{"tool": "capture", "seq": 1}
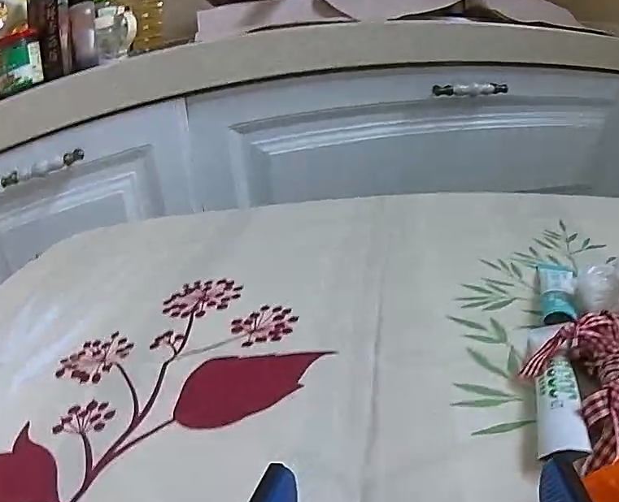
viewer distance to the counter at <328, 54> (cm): 62
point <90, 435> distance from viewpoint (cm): 22
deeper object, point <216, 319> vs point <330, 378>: point <216, 319>
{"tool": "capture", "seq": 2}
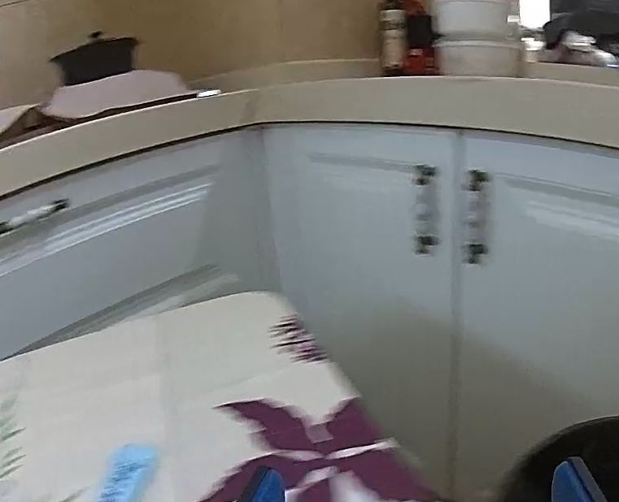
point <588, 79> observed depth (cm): 89
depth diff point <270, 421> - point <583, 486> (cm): 19
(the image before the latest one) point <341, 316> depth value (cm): 29
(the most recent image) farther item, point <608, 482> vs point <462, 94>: point <462, 94>
